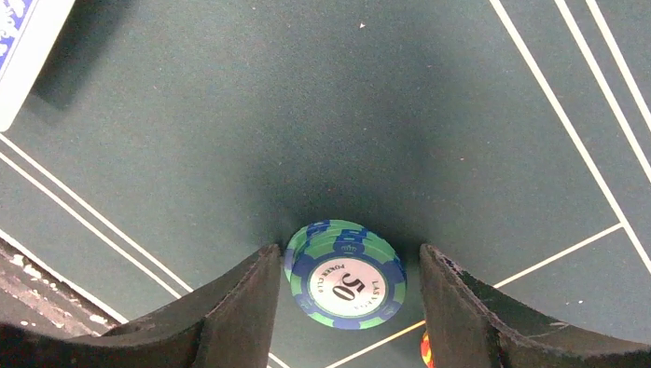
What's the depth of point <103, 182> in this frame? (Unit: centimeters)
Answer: 15.1
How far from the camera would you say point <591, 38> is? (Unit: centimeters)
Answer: 10.7
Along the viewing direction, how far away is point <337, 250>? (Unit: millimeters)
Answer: 133
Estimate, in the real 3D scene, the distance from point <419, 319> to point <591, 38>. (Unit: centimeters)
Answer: 11.5
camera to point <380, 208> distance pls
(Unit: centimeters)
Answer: 14.0
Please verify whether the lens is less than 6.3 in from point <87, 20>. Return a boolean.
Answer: true
